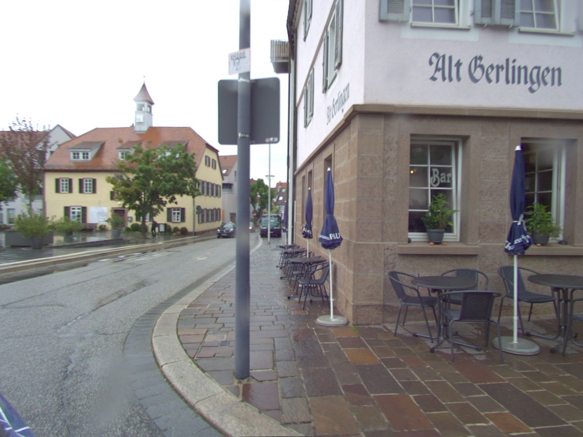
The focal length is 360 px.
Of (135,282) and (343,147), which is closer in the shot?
(343,147)

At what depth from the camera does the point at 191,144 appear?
137 feet

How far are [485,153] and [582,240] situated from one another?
1836 mm

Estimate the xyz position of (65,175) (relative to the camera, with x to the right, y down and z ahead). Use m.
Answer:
(-24.61, -4.52, 38.80)

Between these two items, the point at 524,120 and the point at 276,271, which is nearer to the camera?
the point at 524,120

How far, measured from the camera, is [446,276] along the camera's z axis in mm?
4970

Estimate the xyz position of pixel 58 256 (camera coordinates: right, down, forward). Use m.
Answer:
(-10.98, 1.72, 16.78)

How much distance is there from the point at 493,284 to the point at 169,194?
2597cm

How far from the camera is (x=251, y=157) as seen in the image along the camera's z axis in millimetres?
3258

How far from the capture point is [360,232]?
16.0ft

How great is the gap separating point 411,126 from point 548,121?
194 cm

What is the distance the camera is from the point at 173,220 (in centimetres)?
3860

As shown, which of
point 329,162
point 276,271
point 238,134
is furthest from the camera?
point 276,271

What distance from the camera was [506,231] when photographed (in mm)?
5045

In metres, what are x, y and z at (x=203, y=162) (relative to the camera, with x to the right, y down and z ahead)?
(-10.05, -6.23, 41.13)

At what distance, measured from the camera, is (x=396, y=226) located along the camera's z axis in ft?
16.1

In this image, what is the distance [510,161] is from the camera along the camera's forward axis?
5054mm

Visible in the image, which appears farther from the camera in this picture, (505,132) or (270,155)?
(270,155)

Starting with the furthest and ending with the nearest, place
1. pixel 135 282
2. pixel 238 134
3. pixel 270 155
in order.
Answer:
pixel 270 155 → pixel 135 282 → pixel 238 134

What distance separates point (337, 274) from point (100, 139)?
45.7m

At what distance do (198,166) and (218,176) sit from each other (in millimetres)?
8948

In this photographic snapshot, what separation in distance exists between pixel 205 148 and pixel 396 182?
38.8m

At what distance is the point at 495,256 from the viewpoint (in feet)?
16.5
